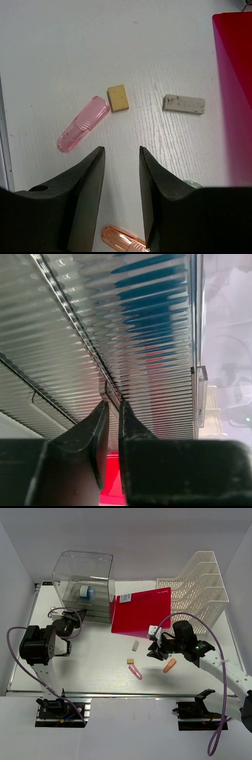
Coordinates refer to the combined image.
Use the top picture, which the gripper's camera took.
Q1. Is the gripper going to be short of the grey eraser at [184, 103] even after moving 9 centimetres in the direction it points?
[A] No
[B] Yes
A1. B

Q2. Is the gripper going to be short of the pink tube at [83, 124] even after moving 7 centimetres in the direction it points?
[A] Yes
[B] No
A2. A

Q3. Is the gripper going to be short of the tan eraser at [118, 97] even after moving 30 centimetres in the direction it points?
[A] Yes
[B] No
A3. B

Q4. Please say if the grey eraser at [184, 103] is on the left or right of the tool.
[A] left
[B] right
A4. B

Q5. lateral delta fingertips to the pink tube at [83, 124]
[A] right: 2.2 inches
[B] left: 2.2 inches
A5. B

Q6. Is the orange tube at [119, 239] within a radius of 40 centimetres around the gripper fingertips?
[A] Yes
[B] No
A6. A

